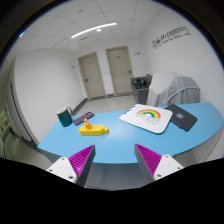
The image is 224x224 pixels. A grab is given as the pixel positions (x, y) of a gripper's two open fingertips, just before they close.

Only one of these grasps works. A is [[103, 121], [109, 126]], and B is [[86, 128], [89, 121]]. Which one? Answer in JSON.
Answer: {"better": "B", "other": "misses"}

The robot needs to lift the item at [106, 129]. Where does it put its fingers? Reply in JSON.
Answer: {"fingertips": [[83, 124], [92, 124]]}

